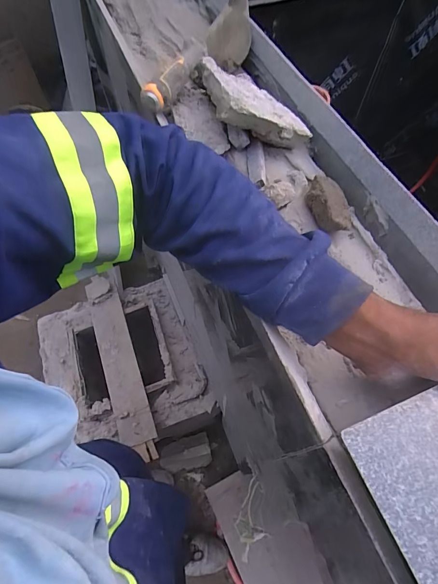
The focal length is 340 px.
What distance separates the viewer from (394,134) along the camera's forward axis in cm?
142.2

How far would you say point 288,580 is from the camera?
1.028m

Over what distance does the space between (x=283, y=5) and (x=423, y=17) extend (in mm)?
527

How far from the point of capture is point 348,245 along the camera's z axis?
15.14 inches

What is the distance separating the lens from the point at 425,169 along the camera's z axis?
156.4 centimetres

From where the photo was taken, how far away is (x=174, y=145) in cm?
28.2

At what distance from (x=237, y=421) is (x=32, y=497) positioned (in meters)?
0.925

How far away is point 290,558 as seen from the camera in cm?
104.3

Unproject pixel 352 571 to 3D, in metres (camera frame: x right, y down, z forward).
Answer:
(0.386, 0.807, 0.991)

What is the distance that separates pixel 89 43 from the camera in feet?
2.582

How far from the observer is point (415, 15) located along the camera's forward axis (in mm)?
1028

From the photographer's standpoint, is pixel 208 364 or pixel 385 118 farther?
pixel 385 118

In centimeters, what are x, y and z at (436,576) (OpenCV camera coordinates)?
(11.6, 15.2, 18.3)

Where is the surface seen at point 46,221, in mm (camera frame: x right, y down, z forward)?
(-110, -45, 219)

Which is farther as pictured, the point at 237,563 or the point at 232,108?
the point at 237,563

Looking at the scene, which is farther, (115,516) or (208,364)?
(208,364)

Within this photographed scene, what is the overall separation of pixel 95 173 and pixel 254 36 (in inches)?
15.49

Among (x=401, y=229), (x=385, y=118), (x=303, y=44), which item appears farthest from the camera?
(x=385, y=118)

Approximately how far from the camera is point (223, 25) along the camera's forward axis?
53.1 cm

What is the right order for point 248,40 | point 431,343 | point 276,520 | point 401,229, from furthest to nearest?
point 276,520 → point 248,40 → point 401,229 → point 431,343

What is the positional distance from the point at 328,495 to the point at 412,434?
99.0cm

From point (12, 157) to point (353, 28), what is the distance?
1.120 metres

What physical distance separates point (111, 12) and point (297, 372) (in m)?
0.713
